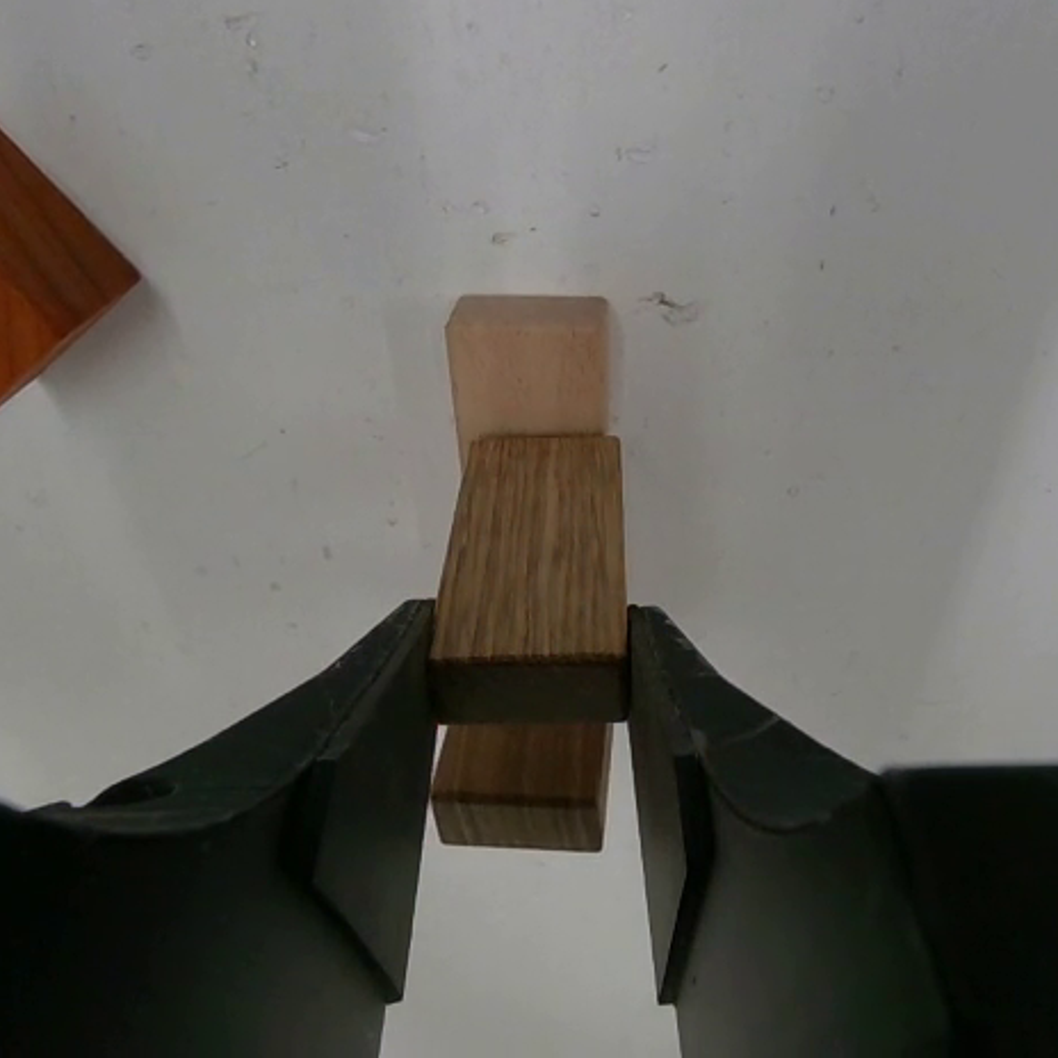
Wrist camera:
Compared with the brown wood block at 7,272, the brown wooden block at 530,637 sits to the right in the photo.
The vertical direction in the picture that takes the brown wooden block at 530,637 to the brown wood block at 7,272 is up.
